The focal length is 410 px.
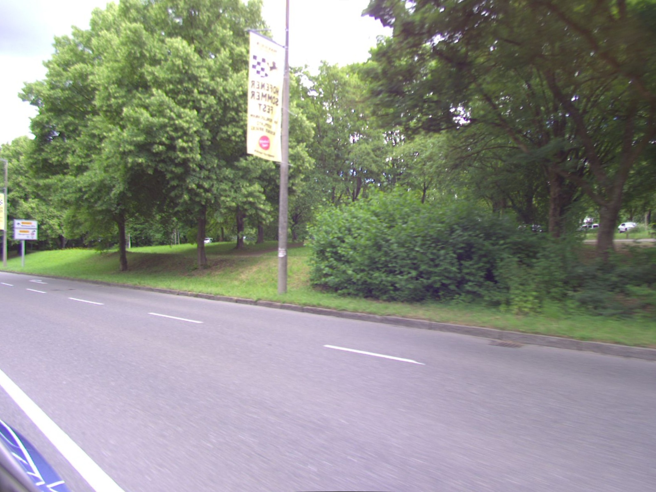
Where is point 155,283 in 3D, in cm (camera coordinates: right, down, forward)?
(-762, 160, 1847)

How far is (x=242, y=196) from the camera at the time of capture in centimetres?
1839

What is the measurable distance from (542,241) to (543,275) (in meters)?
2.00

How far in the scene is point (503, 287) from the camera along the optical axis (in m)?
10.2

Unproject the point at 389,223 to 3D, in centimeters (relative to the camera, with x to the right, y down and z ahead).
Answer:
(167, -58, 1093)

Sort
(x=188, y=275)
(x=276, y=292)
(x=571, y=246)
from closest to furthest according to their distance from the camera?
1. (x=571, y=246)
2. (x=276, y=292)
3. (x=188, y=275)

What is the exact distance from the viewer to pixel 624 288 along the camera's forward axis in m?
9.13

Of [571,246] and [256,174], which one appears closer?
[571,246]

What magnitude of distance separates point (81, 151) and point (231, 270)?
449 inches

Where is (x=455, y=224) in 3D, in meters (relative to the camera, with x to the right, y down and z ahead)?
(3.72, -0.60, 11.78)

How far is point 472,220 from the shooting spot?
38.0ft

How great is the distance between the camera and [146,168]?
1702 cm

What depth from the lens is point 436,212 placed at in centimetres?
1320

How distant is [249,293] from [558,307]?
904 cm

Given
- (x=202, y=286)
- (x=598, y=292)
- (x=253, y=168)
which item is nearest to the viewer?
(x=598, y=292)

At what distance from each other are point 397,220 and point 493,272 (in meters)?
3.38

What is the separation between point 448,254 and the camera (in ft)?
32.9

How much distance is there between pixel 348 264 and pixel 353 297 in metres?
1.68

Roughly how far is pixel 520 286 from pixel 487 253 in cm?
146

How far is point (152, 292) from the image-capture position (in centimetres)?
1684

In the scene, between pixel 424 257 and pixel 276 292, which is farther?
pixel 276 292

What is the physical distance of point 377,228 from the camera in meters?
11.9

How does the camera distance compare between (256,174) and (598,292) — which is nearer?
(598,292)
